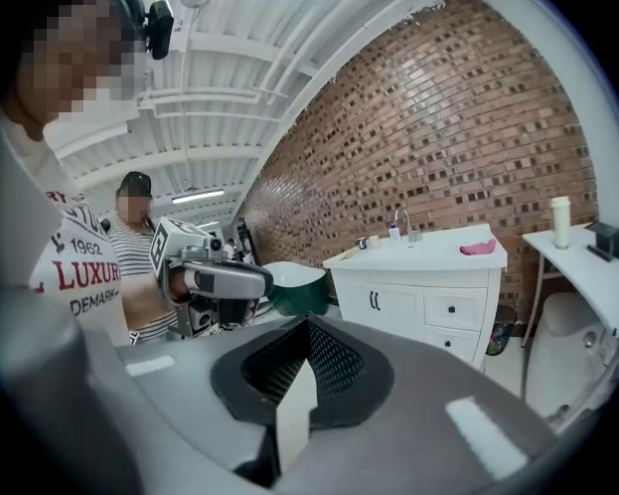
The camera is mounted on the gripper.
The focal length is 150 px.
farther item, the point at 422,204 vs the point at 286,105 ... The point at 286,105
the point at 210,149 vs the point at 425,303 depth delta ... 1.78 m
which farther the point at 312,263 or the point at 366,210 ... The point at 312,263
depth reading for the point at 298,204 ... 2.34 m
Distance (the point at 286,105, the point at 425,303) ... 3.14 m
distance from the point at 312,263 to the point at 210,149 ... 3.10 m
